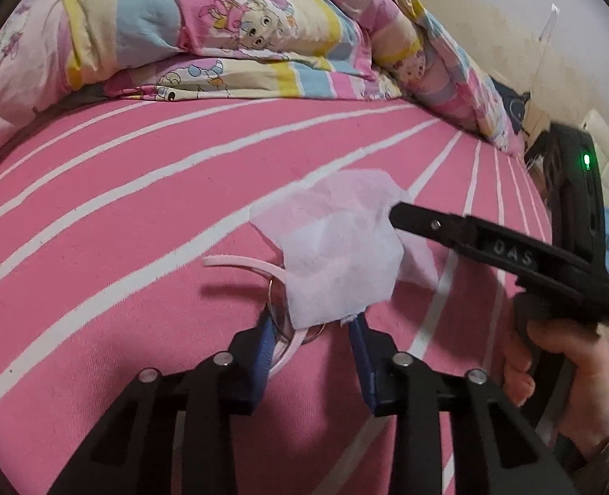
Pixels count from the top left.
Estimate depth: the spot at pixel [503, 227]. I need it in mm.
96 mm
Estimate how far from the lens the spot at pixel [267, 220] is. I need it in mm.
152 mm
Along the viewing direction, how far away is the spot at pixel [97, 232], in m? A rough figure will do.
0.11 m
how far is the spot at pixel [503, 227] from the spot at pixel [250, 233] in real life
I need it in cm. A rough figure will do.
14 cm
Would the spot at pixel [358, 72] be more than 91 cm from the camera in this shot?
no
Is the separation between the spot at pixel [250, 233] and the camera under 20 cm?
yes
